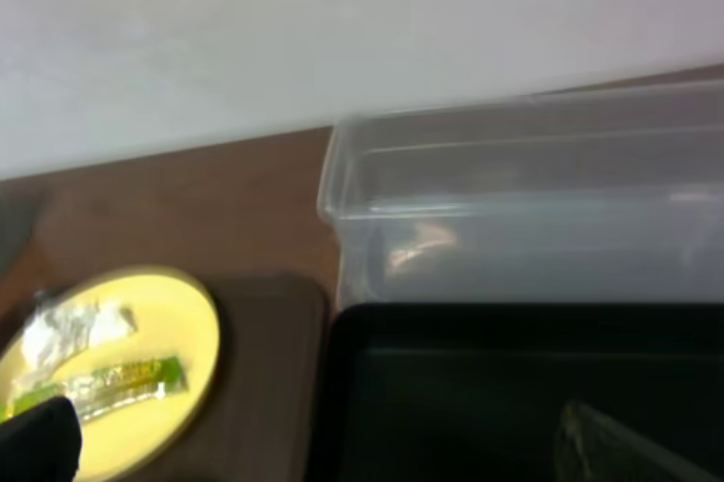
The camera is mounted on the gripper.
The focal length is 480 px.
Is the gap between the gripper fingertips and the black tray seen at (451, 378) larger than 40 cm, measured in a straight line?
No.

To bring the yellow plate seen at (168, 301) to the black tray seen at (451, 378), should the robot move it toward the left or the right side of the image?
right

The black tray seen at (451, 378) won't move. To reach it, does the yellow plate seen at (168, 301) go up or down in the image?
down

